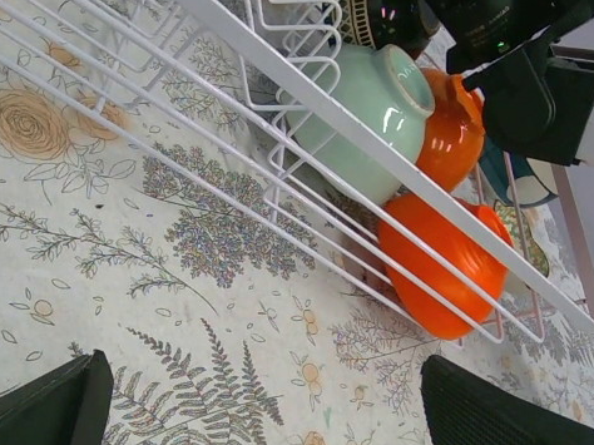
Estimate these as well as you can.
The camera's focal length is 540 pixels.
Horizontally, the orange bowl at (x=412, y=212) is offset from the gripper to the right.
Relative to the jaws, the side-to-side position of the dark bowl at (x=390, y=18) is 8.9 cm right.
To be level with the dark bowl at (x=390, y=18), the gripper must still advance 31.8 cm.
